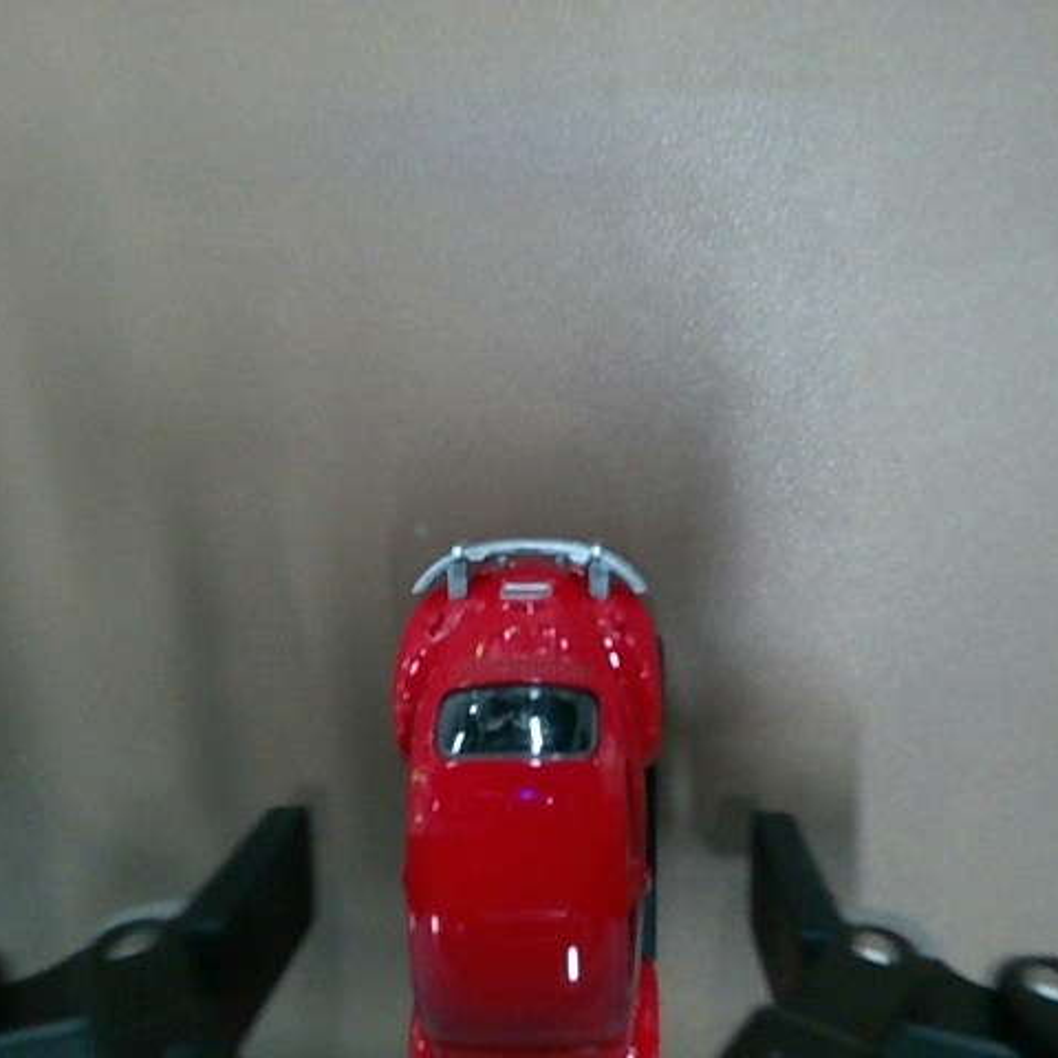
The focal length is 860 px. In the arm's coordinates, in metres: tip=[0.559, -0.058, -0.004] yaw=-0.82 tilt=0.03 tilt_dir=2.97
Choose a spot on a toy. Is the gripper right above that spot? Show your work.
Toy: at (527, 849)
Where the gripper would land: (539, 842)
Offset right in the picture ≈ 0.002 m
Offset up in the picture ≈ 0.021 m
Picture right, in the arm's axes = (cos(yaw), sin(yaw)) = (cos(-0.82), sin(-0.82)) = (0.682, -0.731)
Picture up, in the arm's axes = (-sin(yaw), cos(yaw)) = (0.731, 0.682)
Move = offset right × picture right + offset up × picture up = 0.002 × (0.682, -0.731) + 0.021 × (0.731, 0.682) = (0.017, 0.013) m
New position = tip + move = (0.559, -0.058) + (0.017, 0.013) = (0.576, -0.045) m
Length of the move = √(0.017² + 0.013²) = 0.021 m
Lined up (within 0.02 m)? 0.021 ≥ 0.02, so no
